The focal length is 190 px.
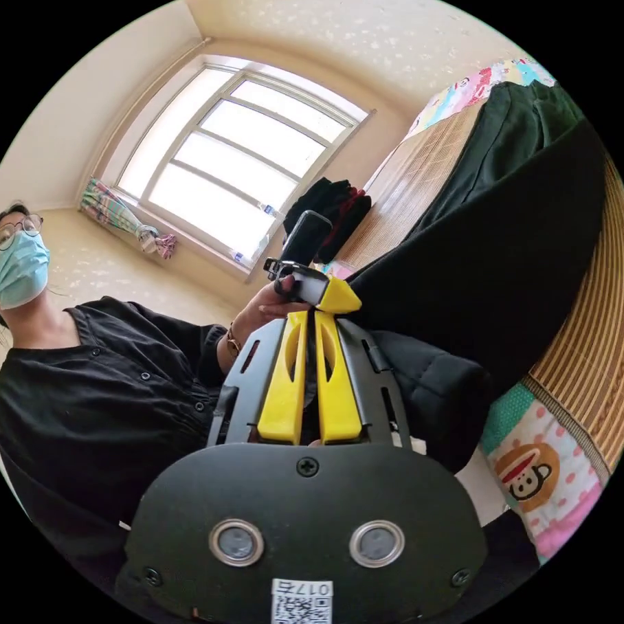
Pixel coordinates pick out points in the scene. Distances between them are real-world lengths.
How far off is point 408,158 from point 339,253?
0.526m

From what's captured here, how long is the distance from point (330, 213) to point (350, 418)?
723mm

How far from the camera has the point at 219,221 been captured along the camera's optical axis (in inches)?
58.22

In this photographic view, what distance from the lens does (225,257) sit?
152.9 centimetres

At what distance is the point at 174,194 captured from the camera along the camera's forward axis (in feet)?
4.335

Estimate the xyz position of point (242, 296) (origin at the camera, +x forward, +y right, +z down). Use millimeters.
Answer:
(1613, -601, -137)

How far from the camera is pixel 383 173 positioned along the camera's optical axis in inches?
30.61

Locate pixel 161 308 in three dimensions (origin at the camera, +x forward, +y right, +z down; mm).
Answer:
(1085, -1030, -30)

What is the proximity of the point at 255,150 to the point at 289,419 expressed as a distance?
1.968 meters

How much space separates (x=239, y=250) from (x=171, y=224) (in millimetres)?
726

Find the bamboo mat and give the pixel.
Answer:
[582,367]

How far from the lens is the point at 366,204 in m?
0.678

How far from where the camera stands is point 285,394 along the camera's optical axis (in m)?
0.070

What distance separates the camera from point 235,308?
5.405 ft

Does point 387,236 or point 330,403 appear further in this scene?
point 387,236

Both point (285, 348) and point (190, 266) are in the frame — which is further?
point (190, 266)

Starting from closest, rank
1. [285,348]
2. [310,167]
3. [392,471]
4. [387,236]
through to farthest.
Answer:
[392,471] < [285,348] < [387,236] < [310,167]

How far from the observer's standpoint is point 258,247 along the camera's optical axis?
156.9 centimetres
